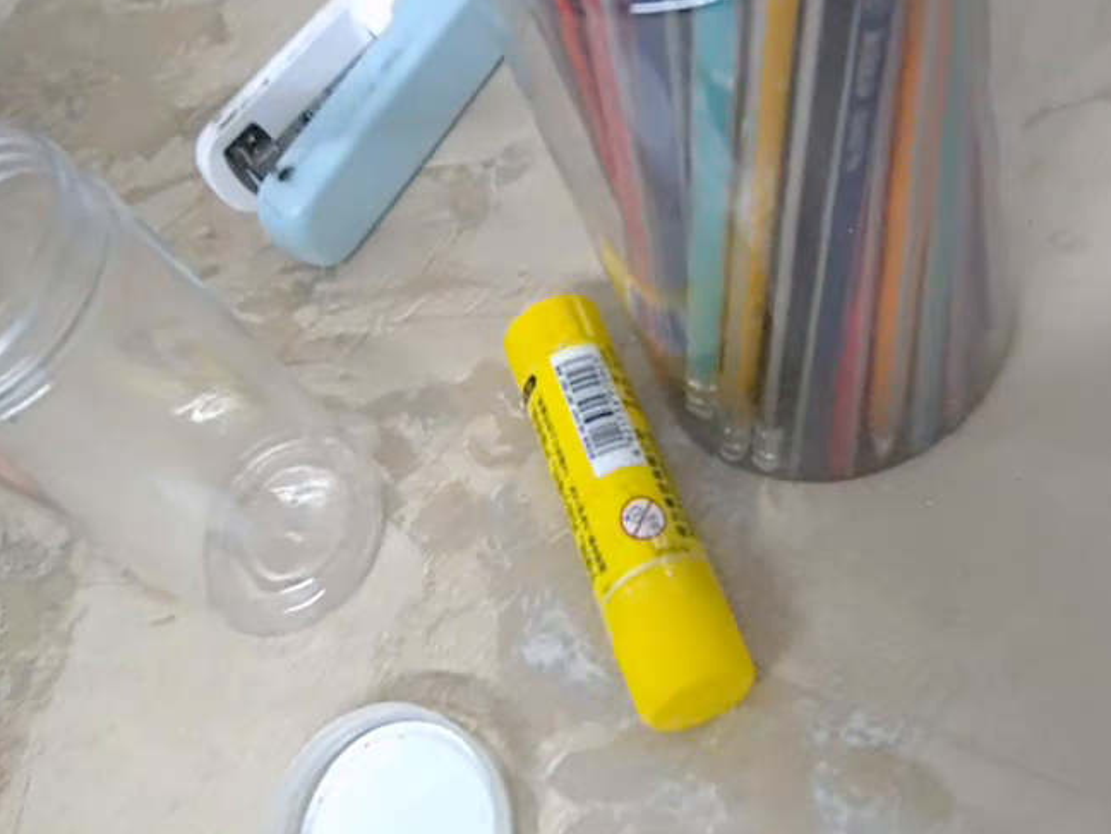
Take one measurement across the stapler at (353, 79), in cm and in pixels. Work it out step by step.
Physical size: about 5.2 cm
Edges: (300, 29), (433, 153)
Apparent size = sqrt((433 - 300)^2 + (153 - 29)^2) = 182 px
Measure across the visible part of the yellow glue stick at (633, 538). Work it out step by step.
Physical size: about 9.9 cm
Edges: (538, 302), (708, 721)
Apparent size = sqrt((708 - 538)^2 + (721 - 302)^2) = 452 px
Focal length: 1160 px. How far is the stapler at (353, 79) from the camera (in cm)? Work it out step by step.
Depth = focal length * physical size / apparent size = 1160 * 5.2 / 182 = 33.1 cm
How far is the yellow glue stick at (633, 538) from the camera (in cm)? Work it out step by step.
Depth = focal length * physical size / apparent size = 1160 * 9.9 / 452 = 25.4 cm
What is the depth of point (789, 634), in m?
0.250
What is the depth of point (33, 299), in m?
0.199
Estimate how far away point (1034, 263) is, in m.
0.268
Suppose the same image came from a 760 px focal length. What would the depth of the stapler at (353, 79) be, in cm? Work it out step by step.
Depth = focal length * physical size / apparent size = 760 * 5.2 / 182 = 21.7 cm
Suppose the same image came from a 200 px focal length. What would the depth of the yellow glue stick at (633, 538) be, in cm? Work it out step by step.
Depth = focal length * physical size / apparent size = 200 * 9.9 / 452 = 4.4 cm
